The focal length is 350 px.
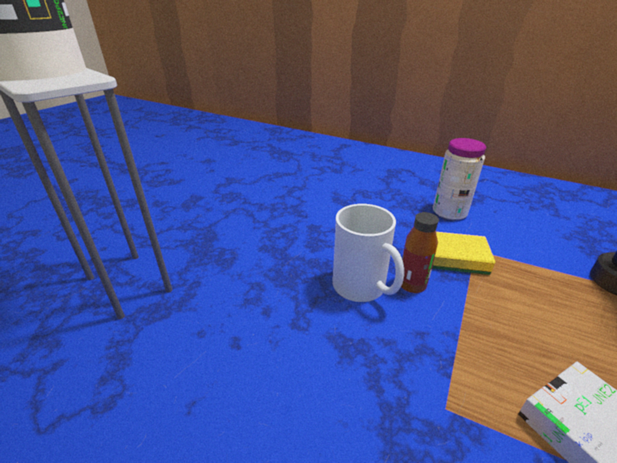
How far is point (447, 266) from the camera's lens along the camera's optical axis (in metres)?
0.551

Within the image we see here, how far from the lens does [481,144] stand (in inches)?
24.23

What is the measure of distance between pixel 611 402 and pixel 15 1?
2.215 feet

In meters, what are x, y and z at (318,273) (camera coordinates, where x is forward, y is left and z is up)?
(0.550, -0.016, -0.065)

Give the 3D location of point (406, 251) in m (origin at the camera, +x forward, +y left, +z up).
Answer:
(0.490, -0.136, -0.027)

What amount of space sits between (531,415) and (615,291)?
0.930 ft

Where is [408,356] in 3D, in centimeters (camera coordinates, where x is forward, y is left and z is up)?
(42.6, -12.0, -15.1)

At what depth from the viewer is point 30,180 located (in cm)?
81.6

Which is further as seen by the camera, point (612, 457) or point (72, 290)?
point (72, 290)

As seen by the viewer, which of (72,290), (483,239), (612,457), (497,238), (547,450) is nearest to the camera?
(612,457)

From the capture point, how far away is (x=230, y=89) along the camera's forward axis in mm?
1202

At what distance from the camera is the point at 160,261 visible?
483 mm

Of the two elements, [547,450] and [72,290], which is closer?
[547,450]

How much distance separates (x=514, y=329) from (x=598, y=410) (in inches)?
4.98

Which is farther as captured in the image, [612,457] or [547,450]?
[547,450]

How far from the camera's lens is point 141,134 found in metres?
1.076

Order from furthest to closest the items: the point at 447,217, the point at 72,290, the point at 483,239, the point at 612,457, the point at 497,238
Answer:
the point at 447,217, the point at 497,238, the point at 483,239, the point at 72,290, the point at 612,457

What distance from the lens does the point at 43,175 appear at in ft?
1.445

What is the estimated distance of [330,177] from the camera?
833 mm

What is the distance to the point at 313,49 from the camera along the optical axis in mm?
989

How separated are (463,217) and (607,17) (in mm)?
470

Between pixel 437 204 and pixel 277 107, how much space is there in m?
0.680

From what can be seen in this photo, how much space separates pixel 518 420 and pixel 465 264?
23.2cm
